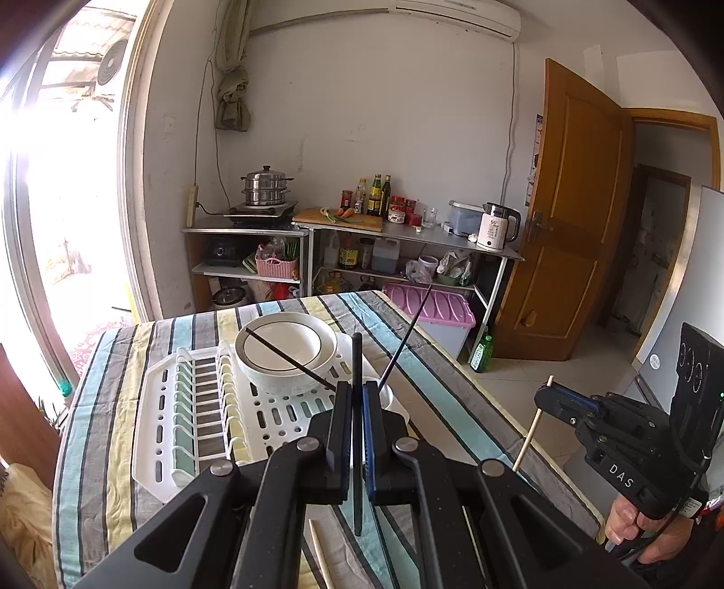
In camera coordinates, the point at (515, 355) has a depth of 1.71 meters.
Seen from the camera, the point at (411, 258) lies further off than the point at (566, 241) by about 0.50 meters.
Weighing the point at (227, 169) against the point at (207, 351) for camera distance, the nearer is the point at (207, 351).
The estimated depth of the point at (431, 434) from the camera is 0.38 meters.
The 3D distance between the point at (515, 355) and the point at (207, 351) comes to 1.87 meters.
